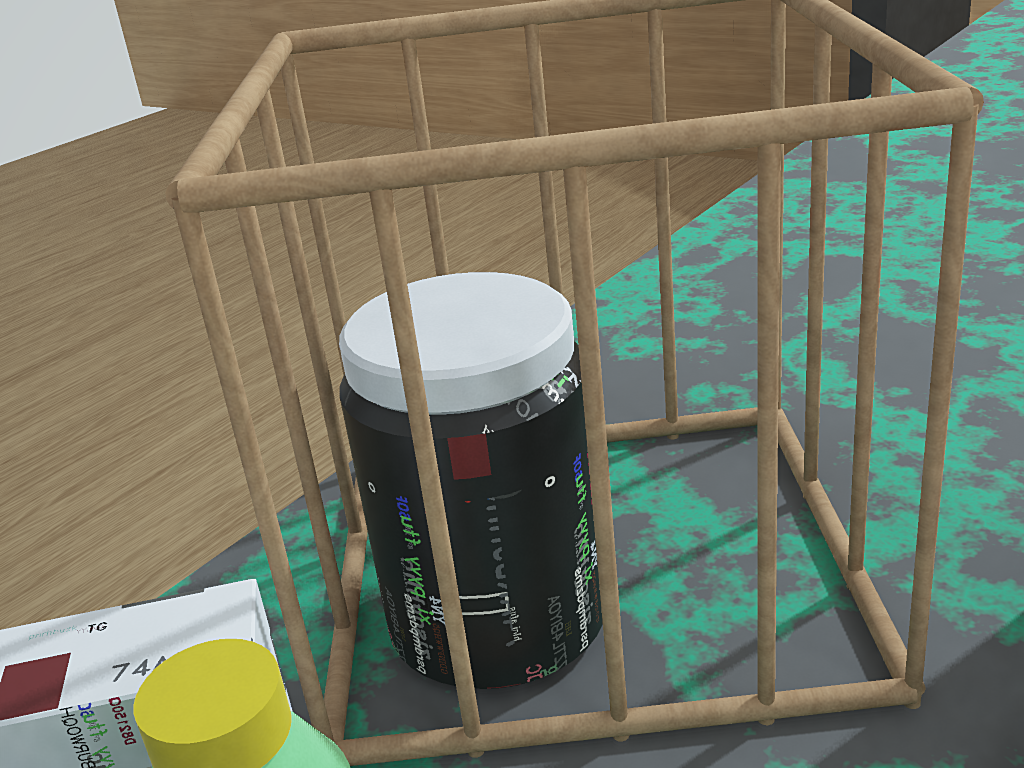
1. Depth of the jar at (487, 475) from the viewer?
33.3 centimeters
2. For this image, determine the depth of the spot at (107, 693).
26.7 centimeters
3. Which sits in front relative to the camera, the spot at (933, 187) or the spot at (22, 670)?
The spot at (22, 670)
4. Quick one: the spot at (270, 191) or the spot at (641, 66), which is farther out from the camera?
The spot at (641, 66)
